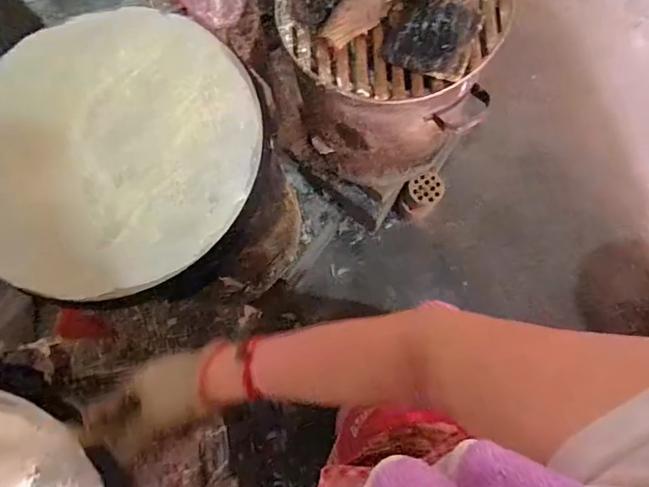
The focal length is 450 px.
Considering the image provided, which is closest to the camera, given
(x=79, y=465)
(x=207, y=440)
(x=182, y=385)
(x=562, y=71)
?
(x=182, y=385)

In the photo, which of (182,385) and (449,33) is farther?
(449,33)

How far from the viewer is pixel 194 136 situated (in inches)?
22.41

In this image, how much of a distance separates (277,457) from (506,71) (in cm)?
160.5

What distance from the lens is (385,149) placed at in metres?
0.884

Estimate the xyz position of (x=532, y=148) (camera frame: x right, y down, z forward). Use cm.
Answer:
(83.7, -38.5, 175.6)

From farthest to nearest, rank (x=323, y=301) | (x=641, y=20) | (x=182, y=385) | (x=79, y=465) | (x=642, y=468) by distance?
1. (x=641, y=20)
2. (x=323, y=301)
3. (x=79, y=465)
4. (x=182, y=385)
5. (x=642, y=468)

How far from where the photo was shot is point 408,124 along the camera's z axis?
771 millimetres

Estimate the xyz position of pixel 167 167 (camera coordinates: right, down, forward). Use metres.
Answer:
(-0.194, -0.097, 0.570)

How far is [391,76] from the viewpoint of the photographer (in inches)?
26.18

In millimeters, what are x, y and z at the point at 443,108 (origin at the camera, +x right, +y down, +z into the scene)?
(198, -225, 726)

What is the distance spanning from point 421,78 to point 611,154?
1.258 meters

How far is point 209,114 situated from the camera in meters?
0.570

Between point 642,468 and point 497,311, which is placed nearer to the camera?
point 642,468

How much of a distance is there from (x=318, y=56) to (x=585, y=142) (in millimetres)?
1351

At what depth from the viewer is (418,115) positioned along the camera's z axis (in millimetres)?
743

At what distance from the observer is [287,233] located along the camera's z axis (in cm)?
88.7

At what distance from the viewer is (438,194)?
120.3 centimetres

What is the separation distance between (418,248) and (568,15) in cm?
107.8

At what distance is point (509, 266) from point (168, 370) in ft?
3.566

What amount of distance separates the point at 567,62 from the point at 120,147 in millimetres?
1660

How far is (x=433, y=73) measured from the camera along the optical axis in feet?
2.125

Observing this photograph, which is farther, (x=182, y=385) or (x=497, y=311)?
(x=497, y=311)
